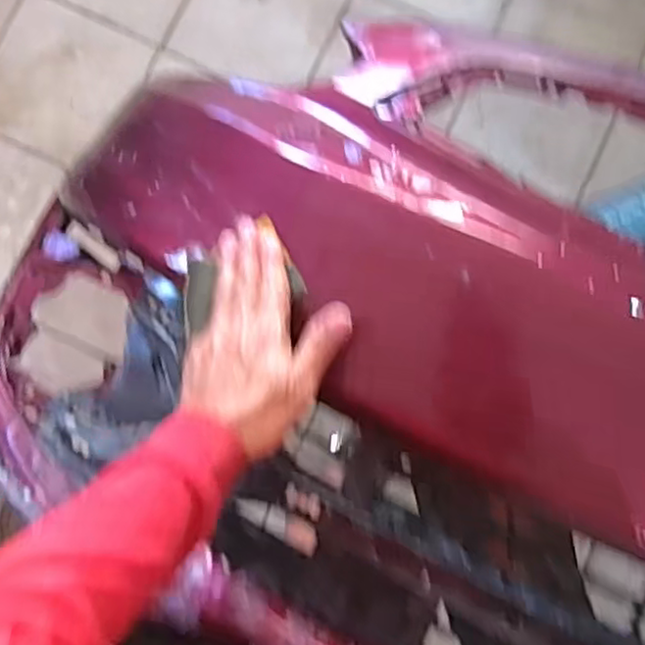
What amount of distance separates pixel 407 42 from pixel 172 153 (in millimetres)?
544

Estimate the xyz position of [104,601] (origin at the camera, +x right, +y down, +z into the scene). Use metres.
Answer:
(-0.123, 0.150, 0.417)

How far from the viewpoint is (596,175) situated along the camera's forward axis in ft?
4.368

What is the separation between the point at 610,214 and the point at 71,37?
3.671 ft

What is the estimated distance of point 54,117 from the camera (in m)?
1.275

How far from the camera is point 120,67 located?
1.272 meters

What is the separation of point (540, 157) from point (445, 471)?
95.2 cm

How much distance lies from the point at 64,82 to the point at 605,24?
1.103 meters

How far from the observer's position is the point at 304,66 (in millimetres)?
1261

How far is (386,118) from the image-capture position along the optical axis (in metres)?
0.591

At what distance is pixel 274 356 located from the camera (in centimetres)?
50.0

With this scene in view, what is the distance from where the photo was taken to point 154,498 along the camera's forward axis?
1.447ft

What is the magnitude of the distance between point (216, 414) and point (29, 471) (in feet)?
0.843

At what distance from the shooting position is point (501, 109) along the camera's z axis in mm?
1260

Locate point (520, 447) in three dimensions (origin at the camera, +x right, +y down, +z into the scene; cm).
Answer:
(22.4, 12.9, 80.6)

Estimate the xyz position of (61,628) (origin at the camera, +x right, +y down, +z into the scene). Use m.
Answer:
(-0.140, 0.157, 0.398)

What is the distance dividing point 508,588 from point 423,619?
0.075 metres

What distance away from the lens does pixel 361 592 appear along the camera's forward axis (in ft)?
1.946
